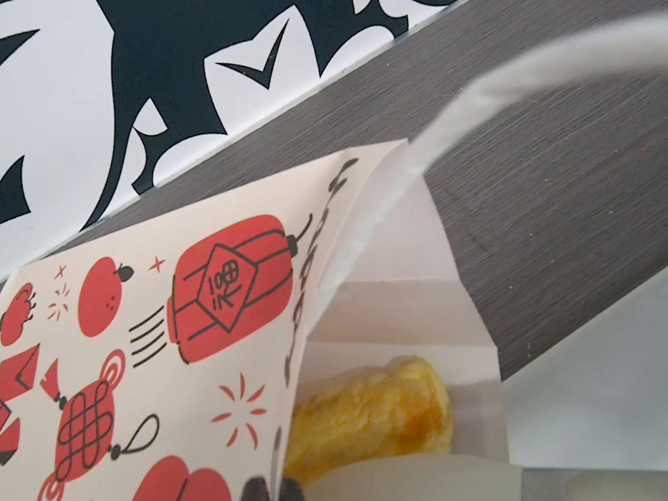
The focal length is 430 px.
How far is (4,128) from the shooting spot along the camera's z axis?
0.34 metres

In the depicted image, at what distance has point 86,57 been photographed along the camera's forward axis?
0.35 metres

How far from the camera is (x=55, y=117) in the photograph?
0.36 meters

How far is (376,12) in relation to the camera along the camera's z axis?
0.49 m

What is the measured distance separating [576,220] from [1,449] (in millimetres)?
372

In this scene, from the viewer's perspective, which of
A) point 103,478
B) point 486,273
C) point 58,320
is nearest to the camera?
point 103,478

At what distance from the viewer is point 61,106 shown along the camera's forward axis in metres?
0.36

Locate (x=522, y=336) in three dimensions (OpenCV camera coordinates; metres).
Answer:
(0.118, 0.052, 0.295)

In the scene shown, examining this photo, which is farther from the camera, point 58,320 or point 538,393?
point 538,393

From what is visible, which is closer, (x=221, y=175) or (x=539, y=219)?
(x=539, y=219)

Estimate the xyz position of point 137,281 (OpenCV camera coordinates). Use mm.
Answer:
(-89, 13, 181)

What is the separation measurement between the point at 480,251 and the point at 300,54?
0.28 meters

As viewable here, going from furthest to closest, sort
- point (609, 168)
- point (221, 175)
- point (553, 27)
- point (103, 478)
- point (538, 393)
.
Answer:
point (553, 27)
point (221, 175)
point (609, 168)
point (538, 393)
point (103, 478)

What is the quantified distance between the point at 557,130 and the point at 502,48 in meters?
0.12

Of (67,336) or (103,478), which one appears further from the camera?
(67,336)

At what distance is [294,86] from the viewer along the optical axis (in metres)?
0.48

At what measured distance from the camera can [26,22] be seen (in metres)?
0.31

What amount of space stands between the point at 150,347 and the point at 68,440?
0.05 m

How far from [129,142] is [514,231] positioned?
0.36 meters

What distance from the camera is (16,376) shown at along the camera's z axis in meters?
0.19

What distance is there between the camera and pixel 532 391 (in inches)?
10.70

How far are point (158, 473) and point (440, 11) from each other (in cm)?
55.0

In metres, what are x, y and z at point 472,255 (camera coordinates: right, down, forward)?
(0.097, 0.004, 0.331)
